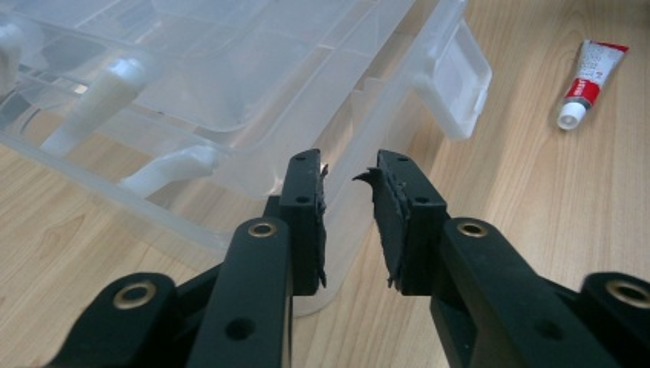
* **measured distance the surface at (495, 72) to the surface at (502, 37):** 0.060 meters.
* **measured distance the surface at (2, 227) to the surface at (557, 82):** 0.463 meters.
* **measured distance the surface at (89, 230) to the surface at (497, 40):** 0.397 meters.
